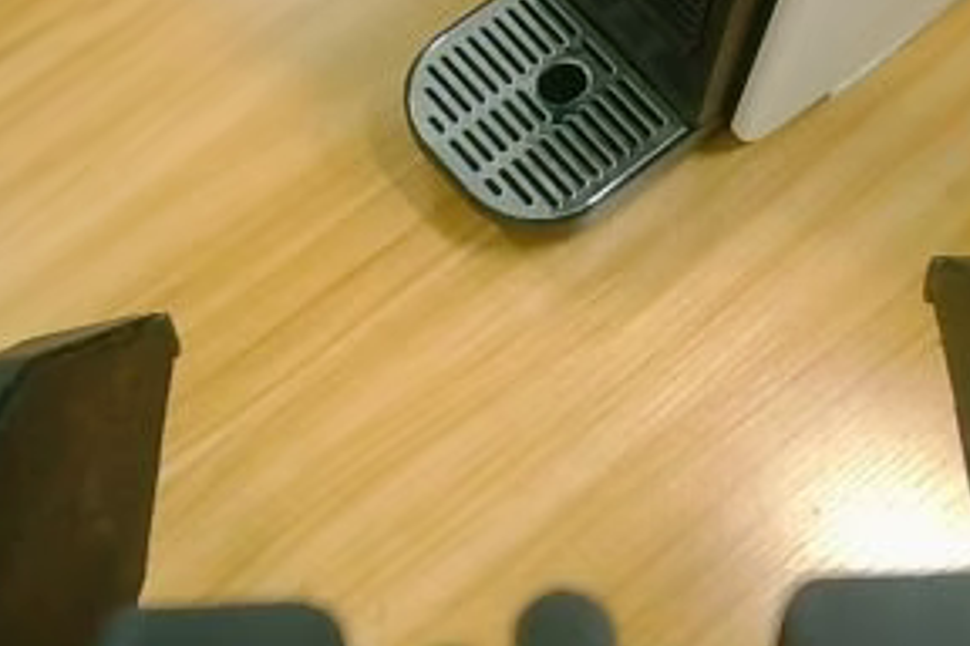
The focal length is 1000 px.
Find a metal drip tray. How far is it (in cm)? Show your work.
Position in the image: (527, 105)
Edge pixels: (456, 28), (609, 194)
Span in the image = sqrt((609 - 456)^2 + (194 - 28)^2) = 226 px
Actual span ≈ 8.2 cm
Distance from the camera = focal length * actual span / span in the image = 1000 * 8.2 / 226 = 36.3 cm
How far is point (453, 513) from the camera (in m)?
0.329
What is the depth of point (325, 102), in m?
0.371
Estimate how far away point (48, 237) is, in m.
0.352
